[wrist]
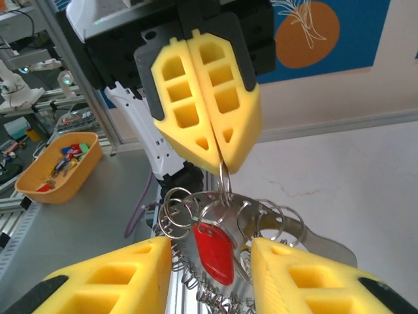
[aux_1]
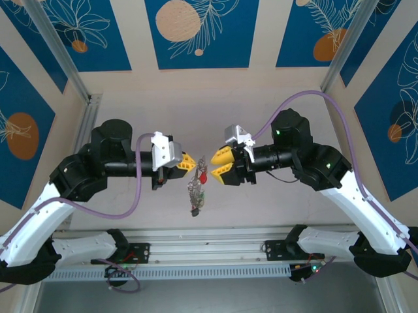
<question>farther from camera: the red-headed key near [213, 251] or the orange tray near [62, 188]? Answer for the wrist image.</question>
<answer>The orange tray</answer>
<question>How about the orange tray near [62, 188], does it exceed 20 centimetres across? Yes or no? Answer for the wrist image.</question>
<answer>Yes</answer>
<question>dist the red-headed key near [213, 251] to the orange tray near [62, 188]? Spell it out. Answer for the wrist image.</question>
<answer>Sixty-six centimetres</answer>
